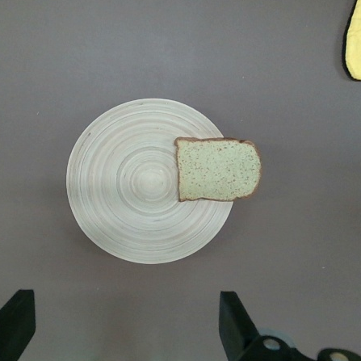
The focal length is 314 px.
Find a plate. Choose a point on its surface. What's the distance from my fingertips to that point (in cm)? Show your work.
Where the fingertips would meet: pixel (129, 297), depth ≈ 16.4 cm
Plate: pixel (131, 195), depth ≈ 58.4 cm
Forward = object depth - fingertip depth = 58.4 - 16.4 = 42.0 cm
Right of the fingertips ≈ -2.2 cm
Down from the fingertips ≈ -3.2 cm
Straight-line distance = sqrt(forward^2 + right^2 + down^2) = sqrt(42.0^2 + (-2.2)^2 + (-3.2)^2) = 42.2 cm
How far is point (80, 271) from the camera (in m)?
0.624
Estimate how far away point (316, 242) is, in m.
0.620
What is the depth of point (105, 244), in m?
0.575
